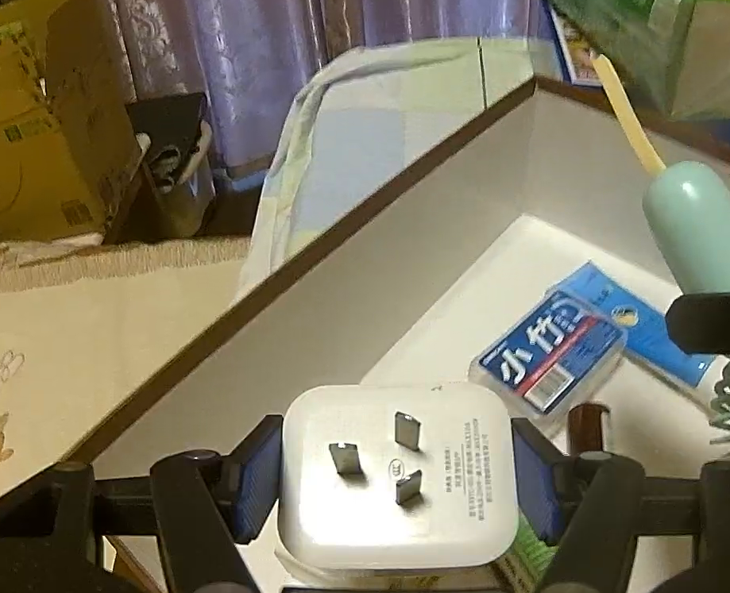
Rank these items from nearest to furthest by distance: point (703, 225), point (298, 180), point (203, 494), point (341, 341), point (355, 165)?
1. point (203, 494)
2. point (703, 225)
3. point (341, 341)
4. point (355, 165)
5. point (298, 180)

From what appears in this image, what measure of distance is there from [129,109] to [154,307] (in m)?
0.968

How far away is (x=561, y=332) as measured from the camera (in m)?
0.311

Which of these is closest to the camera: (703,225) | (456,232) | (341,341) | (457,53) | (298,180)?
(703,225)

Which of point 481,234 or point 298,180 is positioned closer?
point 481,234

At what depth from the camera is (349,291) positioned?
0.287m

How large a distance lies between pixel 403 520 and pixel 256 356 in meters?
0.140

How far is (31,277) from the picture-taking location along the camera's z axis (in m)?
0.844

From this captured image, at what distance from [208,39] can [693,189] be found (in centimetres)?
151.2

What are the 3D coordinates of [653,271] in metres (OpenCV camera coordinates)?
(0.195, -0.016, 0.369)

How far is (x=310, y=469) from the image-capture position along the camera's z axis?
13.4 cm

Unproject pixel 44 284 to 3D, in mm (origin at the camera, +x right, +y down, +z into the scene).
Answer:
(-499, -16, 827)

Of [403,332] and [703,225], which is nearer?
[703,225]

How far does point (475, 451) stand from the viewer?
134 millimetres

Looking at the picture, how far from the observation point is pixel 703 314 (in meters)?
0.146

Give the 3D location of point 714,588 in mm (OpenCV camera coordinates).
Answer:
(41, 35, 55)

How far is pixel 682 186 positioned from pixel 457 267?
218mm

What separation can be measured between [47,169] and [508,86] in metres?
0.740

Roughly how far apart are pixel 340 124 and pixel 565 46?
0.693 ft

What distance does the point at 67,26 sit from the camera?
790 millimetres

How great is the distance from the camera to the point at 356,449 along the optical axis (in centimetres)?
13.1

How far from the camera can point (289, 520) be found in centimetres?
12.9

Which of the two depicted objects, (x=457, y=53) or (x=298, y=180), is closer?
(x=298, y=180)
